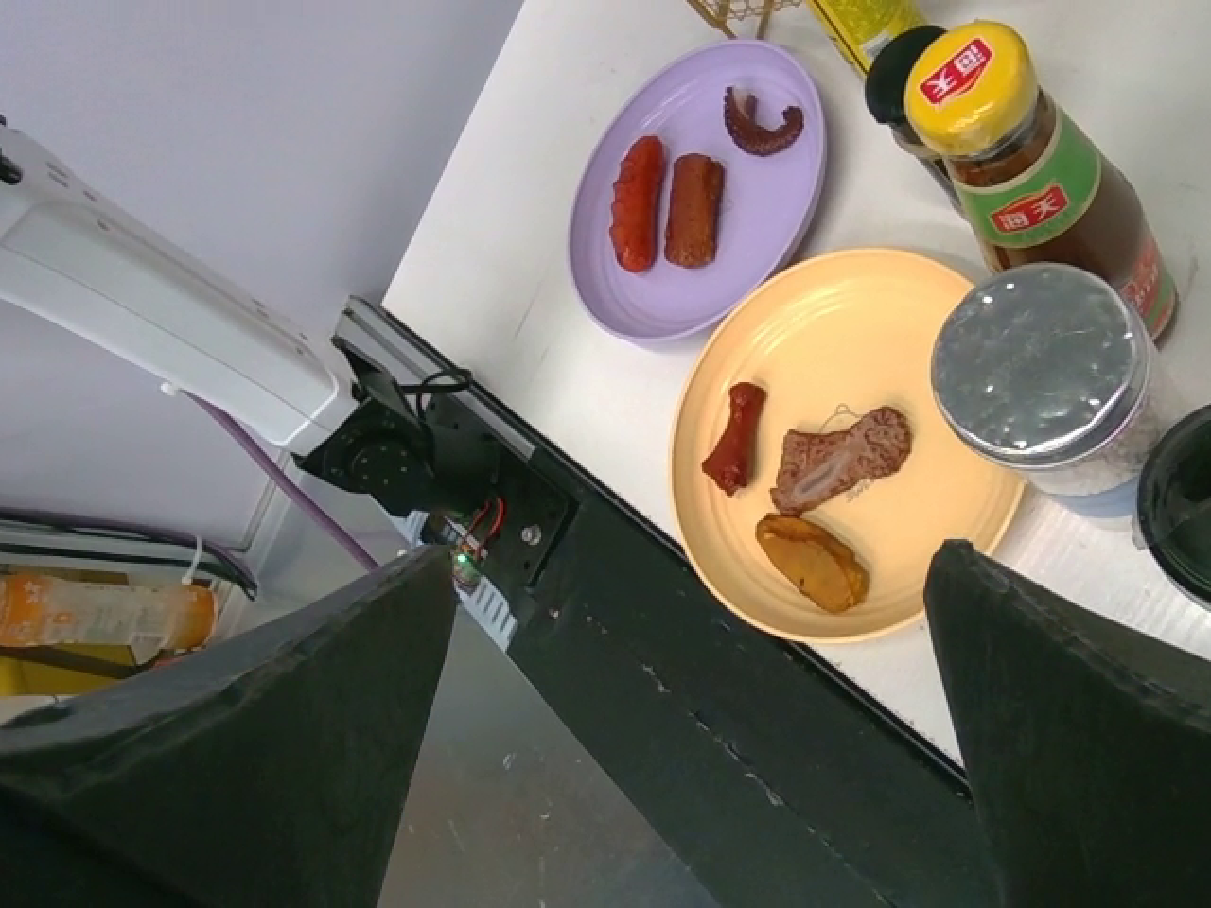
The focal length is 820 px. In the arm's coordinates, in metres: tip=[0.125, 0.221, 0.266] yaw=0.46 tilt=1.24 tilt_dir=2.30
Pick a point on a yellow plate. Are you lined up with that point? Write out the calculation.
Yellow plate: at (827, 339)
Spot straight below the gripper: (1067, 628)
Error right in the picture ≈ -0.102 m
Error up in the picture ≈ 0.157 m
Picture right, in the arm's axes = (cos(yaw), sin(yaw)) = (cos(0.46), sin(0.46)) = (0.896, 0.444)
Picture up, in the arm's axes = (-sin(yaw), cos(yaw)) = (-0.444, 0.896)
Move = error right · picture right + error up · picture up = -0.102 · (0.896, 0.444) + 0.157 · (-0.444, 0.896) = (-0.161, 0.095) m
Target = tip + move = (0.125, 0.221) + (-0.161, 0.095) = (-0.036, 0.316) m
Distance to move = √((-0.161)² + 0.095²) = 0.187 m
Lined up (within 0.02 m)? 0.187 ≥ 0.02, so no
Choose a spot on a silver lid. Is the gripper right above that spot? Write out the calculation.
Silver lid: at (1039, 360)
Spot straight below the gripper: (1067, 628)
Error right in the picture ≈ 0.039 m (as if seen from straight overhead; perspective puts the point's pixel left of the landing spot)
Error up in the picture ≈ 0.065 m
Picture right, in the arm's axes = (cos(yaw), sin(yaw)) = (cos(0.46), sin(0.46)) = (0.896, 0.444)
Picture up, in the arm's axes = (-sin(yaw), cos(yaw)) = (-0.444, 0.896)
Move = error right · picture right + error up · picture up = 0.039 · (0.896, 0.444) + 0.065 · (-0.444, 0.896) = (0.006, 0.076) m
Target = tip + move = (0.125, 0.221) + (0.006, 0.076) = (0.131, 0.297) m
Distance to move = √(0.006² + 0.076²) = 0.076 m
Lined up (within 0.02 m)? 0.076 ≥ 0.02, so no
